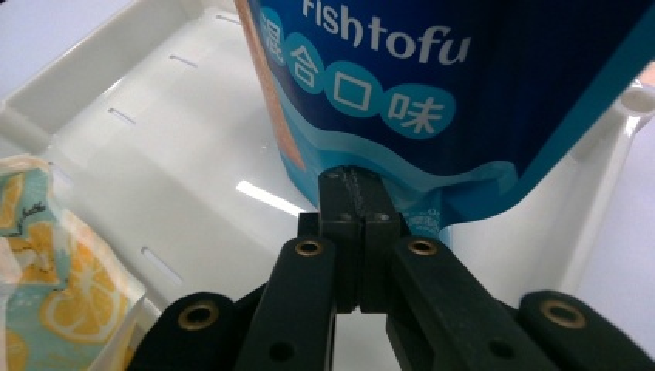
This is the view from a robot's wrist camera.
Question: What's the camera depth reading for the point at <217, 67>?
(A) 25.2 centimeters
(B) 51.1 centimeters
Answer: A

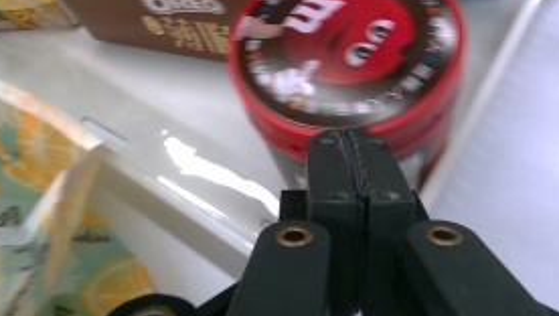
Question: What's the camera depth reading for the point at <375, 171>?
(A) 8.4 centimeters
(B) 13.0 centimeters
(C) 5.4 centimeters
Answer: A

